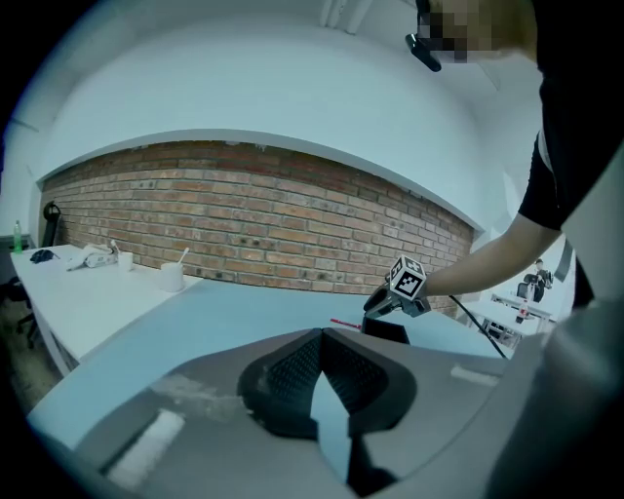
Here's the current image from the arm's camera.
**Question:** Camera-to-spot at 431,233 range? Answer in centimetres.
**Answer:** 81.5 centimetres

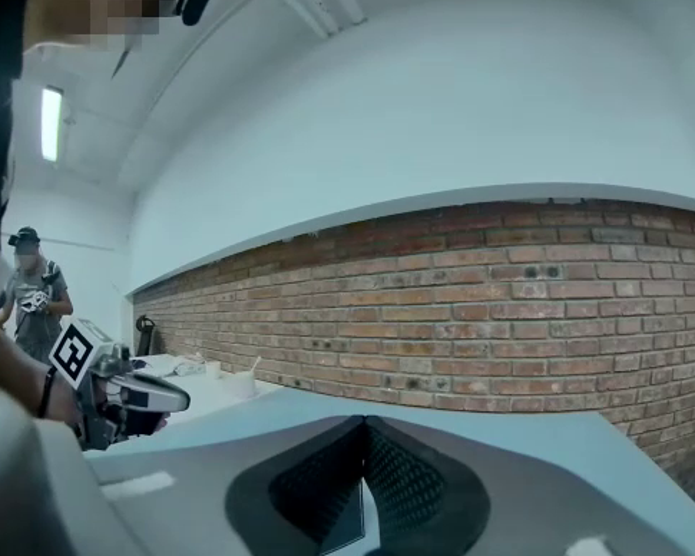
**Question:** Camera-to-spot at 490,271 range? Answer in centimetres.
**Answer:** 54.9 centimetres

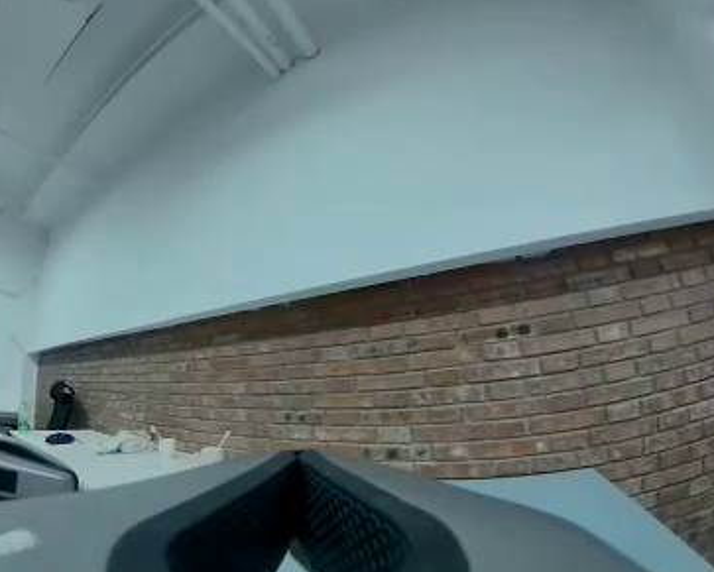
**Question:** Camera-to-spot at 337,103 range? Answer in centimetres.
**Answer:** 115.4 centimetres

